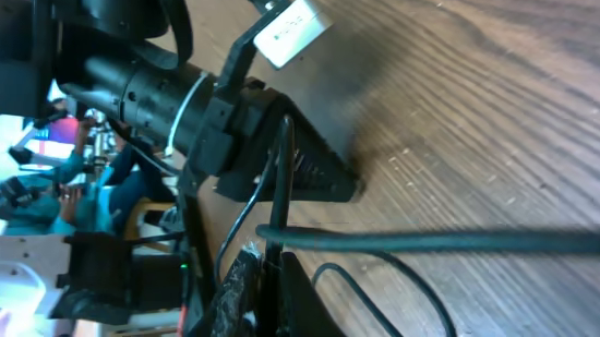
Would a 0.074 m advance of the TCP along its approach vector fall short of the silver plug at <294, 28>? Yep
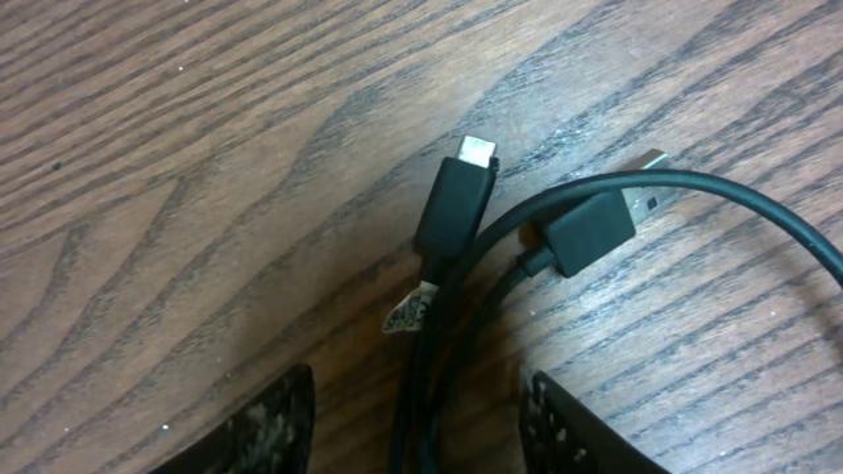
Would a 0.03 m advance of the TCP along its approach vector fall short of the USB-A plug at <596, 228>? Nope
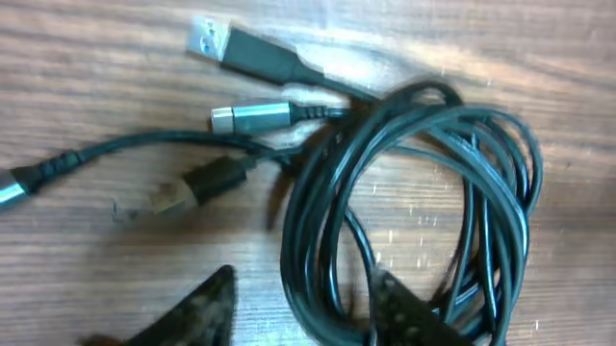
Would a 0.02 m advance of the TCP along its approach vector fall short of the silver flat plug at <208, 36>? Yep
